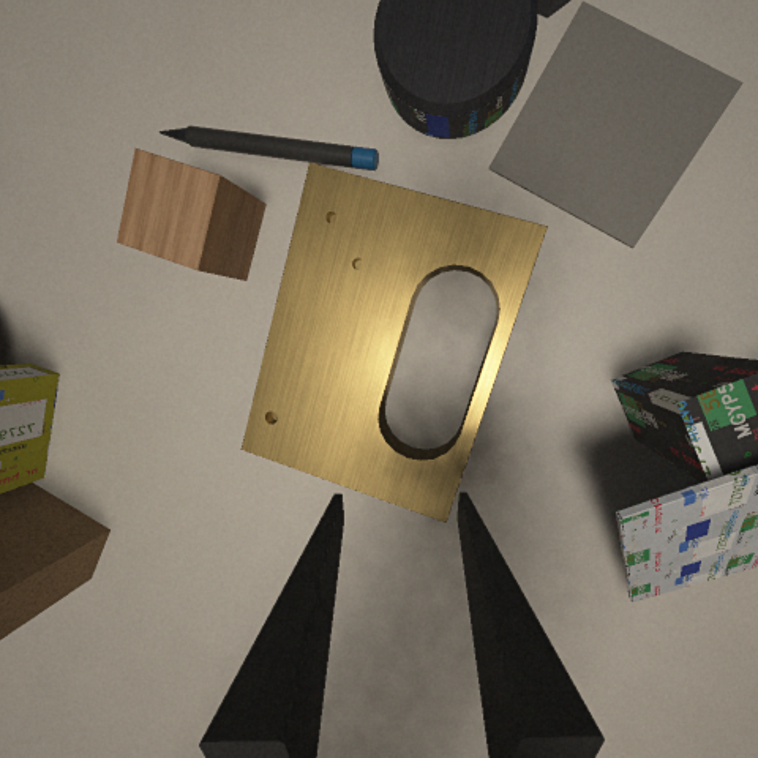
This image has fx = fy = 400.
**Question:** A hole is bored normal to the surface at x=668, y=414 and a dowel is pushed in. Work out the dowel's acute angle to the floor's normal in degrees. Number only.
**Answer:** 90

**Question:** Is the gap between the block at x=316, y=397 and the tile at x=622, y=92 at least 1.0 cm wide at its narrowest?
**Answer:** yes

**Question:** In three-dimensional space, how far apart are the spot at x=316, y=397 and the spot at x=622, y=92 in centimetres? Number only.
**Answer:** 25.0

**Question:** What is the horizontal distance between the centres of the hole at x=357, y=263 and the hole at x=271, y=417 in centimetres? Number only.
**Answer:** 11.3

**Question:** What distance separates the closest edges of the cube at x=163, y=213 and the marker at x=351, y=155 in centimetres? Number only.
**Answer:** 2.0

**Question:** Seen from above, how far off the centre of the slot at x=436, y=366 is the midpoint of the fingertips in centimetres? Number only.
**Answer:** 4.4

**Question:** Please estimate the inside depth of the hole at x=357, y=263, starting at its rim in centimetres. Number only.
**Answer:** 0.7

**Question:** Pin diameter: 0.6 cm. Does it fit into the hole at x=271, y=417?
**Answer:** yes

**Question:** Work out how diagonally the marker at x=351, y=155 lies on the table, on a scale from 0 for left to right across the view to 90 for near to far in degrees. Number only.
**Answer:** 10

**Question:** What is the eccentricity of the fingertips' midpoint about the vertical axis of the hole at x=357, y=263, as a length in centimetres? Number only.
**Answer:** 11.2

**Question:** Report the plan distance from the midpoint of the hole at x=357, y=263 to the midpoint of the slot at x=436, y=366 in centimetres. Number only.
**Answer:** 7.7

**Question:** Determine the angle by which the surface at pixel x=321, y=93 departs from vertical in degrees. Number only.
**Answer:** 90

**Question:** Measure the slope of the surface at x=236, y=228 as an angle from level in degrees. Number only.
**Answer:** 90

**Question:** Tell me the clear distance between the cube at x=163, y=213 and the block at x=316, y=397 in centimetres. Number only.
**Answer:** 3.3

